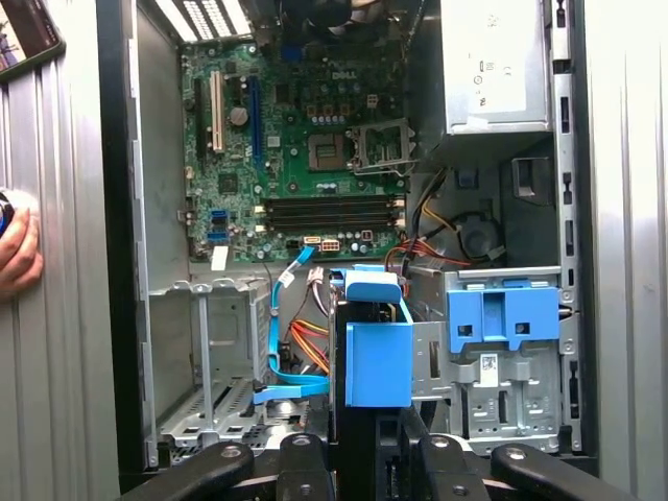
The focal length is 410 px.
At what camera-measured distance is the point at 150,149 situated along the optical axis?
0.384 m

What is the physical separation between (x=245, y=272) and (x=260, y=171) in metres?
0.113

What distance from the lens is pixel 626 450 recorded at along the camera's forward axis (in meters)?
0.476

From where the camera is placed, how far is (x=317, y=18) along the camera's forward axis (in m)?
0.365

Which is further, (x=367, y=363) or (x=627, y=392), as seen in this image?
(x=627, y=392)

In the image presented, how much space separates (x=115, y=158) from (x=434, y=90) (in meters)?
0.257

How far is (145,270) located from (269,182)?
188mm

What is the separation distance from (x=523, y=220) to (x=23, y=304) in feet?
1.833

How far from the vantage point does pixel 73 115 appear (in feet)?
1.564

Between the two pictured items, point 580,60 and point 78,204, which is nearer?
point 580,60

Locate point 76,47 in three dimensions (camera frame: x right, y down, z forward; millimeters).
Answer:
(-300, -244, 476)

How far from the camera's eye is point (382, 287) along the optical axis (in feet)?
0.411

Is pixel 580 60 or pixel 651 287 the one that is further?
pixel 651 287

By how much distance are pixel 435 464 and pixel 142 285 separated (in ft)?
0.886

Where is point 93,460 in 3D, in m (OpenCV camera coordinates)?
(-0.284, 0.242, 0.482)

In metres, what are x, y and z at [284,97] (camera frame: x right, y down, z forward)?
(-0.055, -0.175, 0.453)

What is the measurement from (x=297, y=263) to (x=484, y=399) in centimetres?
20.4

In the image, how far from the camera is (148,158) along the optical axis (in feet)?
1.242

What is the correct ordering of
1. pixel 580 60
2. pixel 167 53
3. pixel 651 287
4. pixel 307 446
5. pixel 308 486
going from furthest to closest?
pixel 651 287
pixel 167 53
pixel 580 60
pixel 307 446
pixel 308 486

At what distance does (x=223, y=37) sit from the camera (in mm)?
442

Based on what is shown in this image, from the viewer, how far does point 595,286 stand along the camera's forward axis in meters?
0.308

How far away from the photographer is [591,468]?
11.91 inches

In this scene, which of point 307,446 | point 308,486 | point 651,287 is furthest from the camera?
point 651,287
